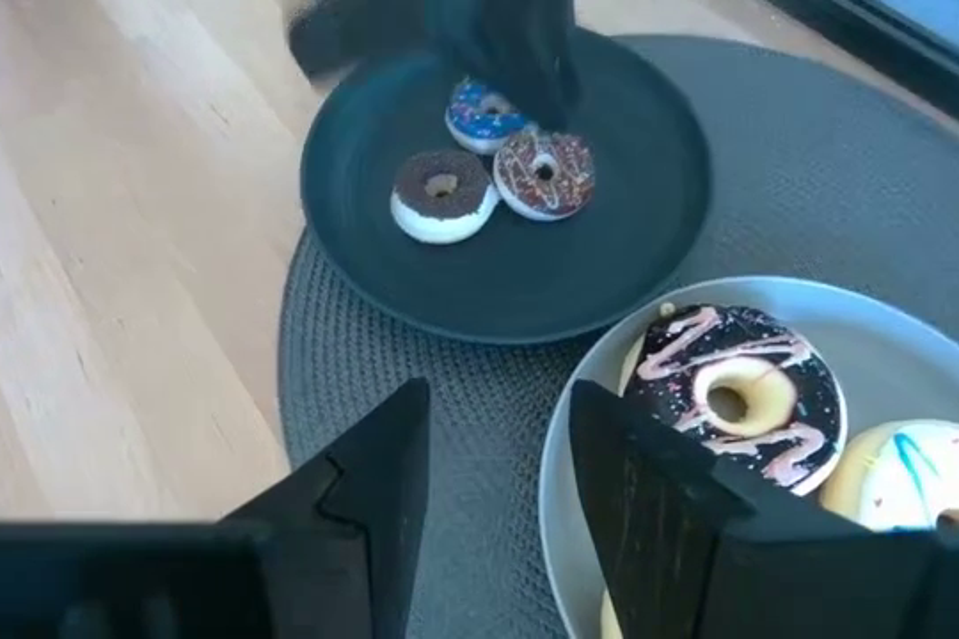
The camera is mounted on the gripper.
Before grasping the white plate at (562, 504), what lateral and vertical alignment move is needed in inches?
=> right: 1.2 inches / down: 3.3 inches
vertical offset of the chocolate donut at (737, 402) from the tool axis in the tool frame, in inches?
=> down: 2.2 inches
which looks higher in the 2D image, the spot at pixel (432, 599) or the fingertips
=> the fingertips
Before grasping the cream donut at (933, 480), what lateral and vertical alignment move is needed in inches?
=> right: 6.1 inches / down: 2.5 inches
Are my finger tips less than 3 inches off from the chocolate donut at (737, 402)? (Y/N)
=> N
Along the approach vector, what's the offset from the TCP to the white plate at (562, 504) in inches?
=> 3.2 inches
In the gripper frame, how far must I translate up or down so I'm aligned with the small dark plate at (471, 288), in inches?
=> down: 0.9 inches
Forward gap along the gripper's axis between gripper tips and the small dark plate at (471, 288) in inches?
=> 6.3 inches
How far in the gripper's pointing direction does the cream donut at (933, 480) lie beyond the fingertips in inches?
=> 2.7 inches
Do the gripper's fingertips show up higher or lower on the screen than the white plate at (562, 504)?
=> higher
